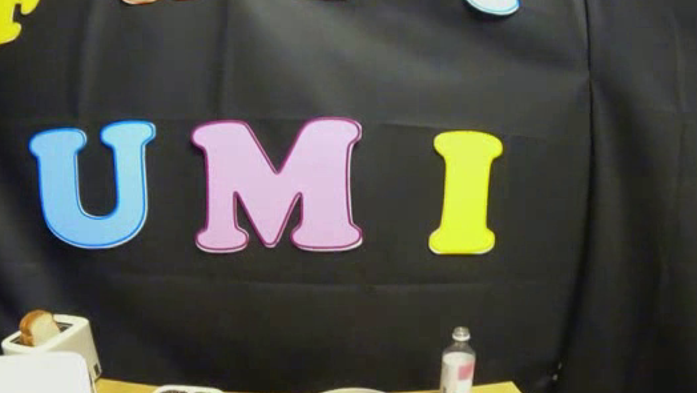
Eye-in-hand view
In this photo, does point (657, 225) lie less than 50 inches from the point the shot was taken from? Yes.
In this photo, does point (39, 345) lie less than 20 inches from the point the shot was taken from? No.
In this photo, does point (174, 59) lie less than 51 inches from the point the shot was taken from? Yes.
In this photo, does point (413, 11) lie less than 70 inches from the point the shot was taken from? Yes.
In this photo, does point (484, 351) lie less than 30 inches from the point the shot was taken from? No.
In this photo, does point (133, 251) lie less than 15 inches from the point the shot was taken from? No.
